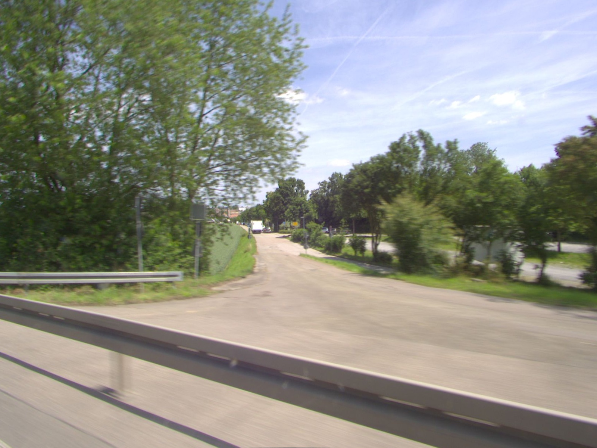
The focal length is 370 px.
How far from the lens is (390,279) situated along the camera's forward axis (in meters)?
16.2

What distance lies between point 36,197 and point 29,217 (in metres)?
0.97

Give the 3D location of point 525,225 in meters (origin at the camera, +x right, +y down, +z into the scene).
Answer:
(14.22, 0.11, 23.43)

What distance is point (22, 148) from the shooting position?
394 inches

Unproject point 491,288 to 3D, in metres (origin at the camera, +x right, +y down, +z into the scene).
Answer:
(6.70, 2.15, 12.89)

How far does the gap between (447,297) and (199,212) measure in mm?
9247

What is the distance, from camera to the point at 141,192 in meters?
13.0

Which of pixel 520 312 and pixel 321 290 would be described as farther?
pixel 321 290

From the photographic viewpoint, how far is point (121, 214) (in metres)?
13.7

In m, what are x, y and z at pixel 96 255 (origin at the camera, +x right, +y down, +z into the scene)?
(-6.88, 1.05, 12.27)

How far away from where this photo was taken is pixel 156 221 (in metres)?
13.0

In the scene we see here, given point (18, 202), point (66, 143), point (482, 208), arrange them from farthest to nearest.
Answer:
point (482, 208) → point (18, 202) → point (66, 143)

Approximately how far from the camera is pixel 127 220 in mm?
13353

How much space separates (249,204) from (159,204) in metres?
5.39

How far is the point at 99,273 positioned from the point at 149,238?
2.59 metres

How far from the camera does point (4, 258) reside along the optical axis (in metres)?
12.2

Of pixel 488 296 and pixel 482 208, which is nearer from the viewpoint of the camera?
pixel 488 296

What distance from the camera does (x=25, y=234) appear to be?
11525mm

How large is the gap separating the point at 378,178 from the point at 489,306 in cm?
2215

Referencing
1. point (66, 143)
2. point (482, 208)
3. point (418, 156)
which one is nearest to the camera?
point (66, 143)

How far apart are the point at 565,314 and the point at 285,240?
6044 centimetres

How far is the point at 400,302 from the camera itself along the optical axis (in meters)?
10.5

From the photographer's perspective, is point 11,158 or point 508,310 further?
point 11,158
